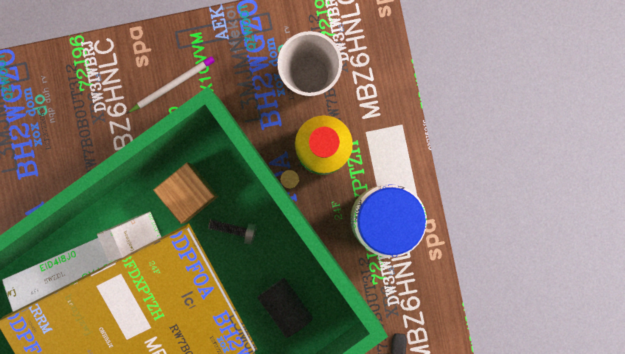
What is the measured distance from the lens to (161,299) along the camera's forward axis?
915 millimetres

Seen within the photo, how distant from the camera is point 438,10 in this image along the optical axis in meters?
1.895

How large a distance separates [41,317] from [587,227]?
1263 mm

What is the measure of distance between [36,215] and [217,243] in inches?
8.06

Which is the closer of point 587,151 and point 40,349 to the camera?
point 40,349

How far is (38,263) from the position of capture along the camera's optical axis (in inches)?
40.68

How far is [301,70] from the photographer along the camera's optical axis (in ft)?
3.403

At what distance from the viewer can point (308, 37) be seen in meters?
0.961

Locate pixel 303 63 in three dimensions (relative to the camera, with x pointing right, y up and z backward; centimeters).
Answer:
(-1.0, 12.4, -103.7)

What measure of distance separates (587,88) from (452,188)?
0.338m

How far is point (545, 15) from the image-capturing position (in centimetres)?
189.5

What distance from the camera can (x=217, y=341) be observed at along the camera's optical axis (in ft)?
3.023

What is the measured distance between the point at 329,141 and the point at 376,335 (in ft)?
0.635

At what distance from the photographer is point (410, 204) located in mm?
925

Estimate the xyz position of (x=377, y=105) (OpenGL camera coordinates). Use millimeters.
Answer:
(72, 79, -1040)

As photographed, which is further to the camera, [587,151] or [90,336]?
[587,151]

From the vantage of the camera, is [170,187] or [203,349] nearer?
[203,349]
